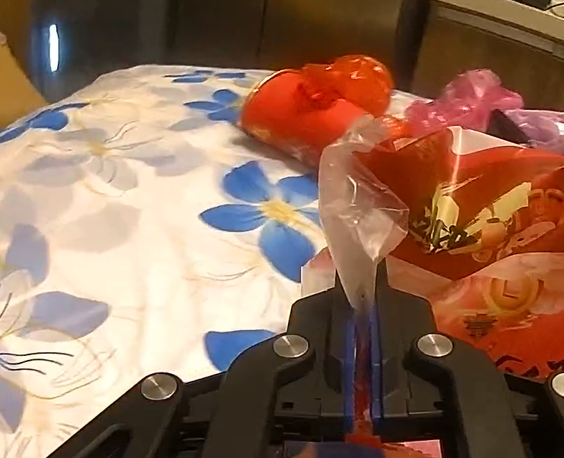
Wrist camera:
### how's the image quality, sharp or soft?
It's a bit soft and grainy, with fine detail smeared.

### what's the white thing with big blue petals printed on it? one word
Tablecloth

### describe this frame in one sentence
A black two-fingered gripper is at the clear plastic end of a red printed bag on a table with a floral cloth, with a red cylinder and coloured plastic bags behind.

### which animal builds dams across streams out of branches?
The beaver

### i need the depth for the surface at (35, 187)
(Unit: cm)
23.4

